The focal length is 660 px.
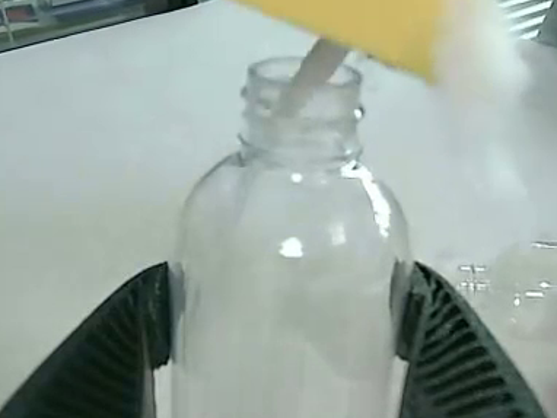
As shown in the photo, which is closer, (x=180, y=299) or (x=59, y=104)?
(x=180, y=299)

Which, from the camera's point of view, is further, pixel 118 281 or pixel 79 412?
pixel 118 281

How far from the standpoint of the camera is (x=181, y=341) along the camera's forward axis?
126 mm

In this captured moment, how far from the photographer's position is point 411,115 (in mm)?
474

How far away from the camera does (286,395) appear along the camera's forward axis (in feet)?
0.407

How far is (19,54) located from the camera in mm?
617

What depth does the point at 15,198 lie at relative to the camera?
16.11 inches

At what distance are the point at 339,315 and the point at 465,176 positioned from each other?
0.308m

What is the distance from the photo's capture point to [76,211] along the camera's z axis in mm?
395

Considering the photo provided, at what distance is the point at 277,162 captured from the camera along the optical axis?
11.5 cm

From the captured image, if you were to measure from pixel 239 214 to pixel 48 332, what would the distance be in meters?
0.228

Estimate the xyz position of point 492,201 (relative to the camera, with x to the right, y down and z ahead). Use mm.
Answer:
(125, -4, 382)

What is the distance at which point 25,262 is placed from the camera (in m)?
0.357

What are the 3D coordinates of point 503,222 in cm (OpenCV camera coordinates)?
(12.6, 0.7, 36.6)

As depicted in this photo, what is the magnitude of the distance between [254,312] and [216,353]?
0.013 metres

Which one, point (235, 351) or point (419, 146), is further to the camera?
point (419, 146)

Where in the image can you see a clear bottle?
[286, 312]

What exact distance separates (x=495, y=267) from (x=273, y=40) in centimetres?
35.2
